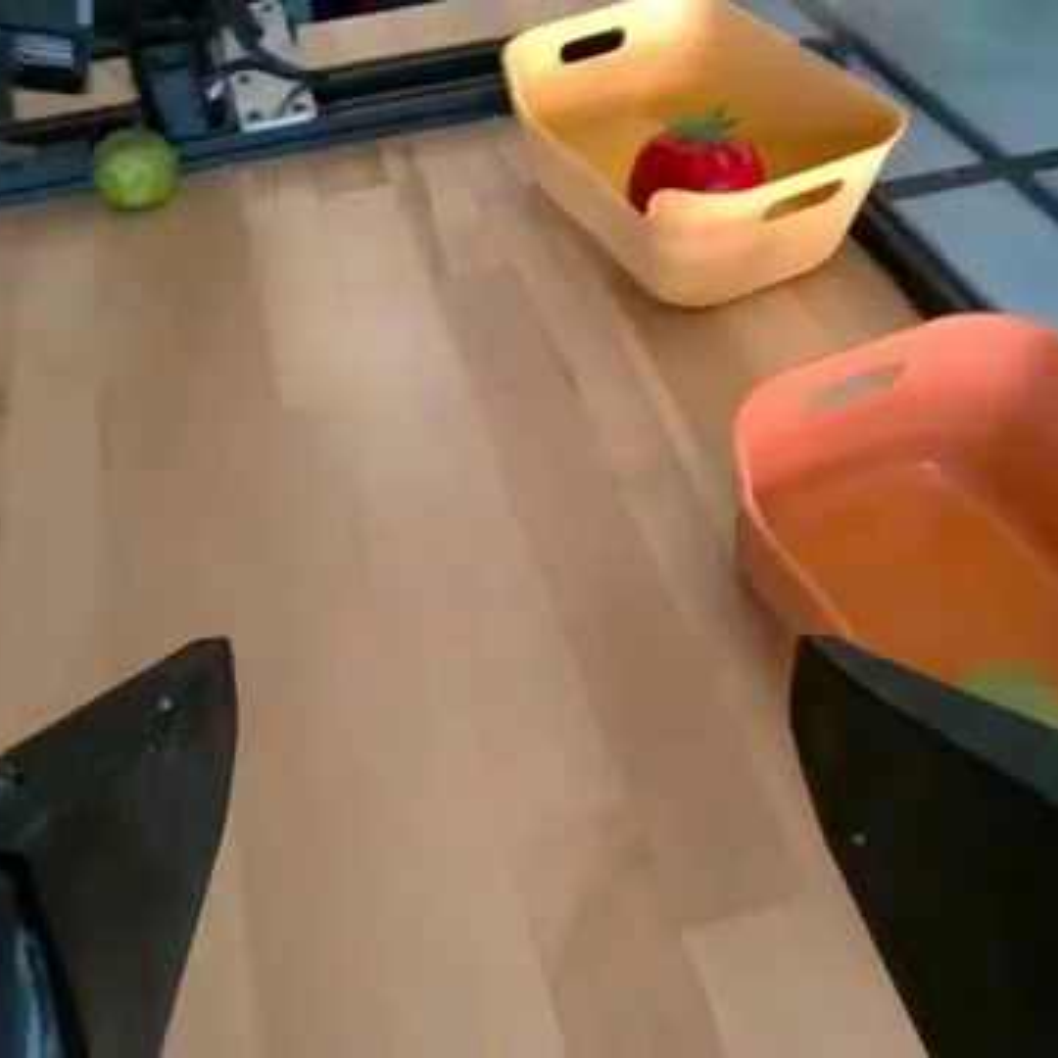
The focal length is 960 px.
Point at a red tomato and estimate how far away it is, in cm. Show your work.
Location: (695, 160)
Edge pixels: (634, 170), (749, 147)
Span in the image = sqrt((749 - 634)^2 + (170 - 147)^2) = 117 px
Actual span ≈ 5.9 cm
Distance from the camera = focal length * actual span / span in the image = 960 * 5.9 / 117 = 48.4 cm
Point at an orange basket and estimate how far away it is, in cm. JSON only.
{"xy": [636, 63], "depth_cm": 59.9}
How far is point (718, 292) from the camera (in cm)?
49.8
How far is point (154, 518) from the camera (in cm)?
44.3
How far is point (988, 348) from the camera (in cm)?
37.6
